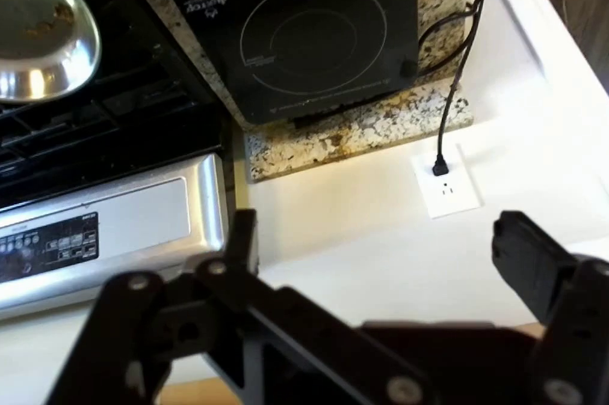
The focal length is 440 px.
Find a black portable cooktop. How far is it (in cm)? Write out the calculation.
Pixel: (307, 37)
Edge pixels: (204, 48), (417, 45)
Size in the image = √((417 − 204)² + (48 − 45)²) = 213 px
True size ≈ 29.3 cm
Distance = focal length × true size ÷ size in the image = 440 × 29.3 ÷ 213 = 60.5 cm
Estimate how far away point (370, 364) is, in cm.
7.4
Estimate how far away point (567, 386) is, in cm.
7.0
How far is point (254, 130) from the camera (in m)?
0.894
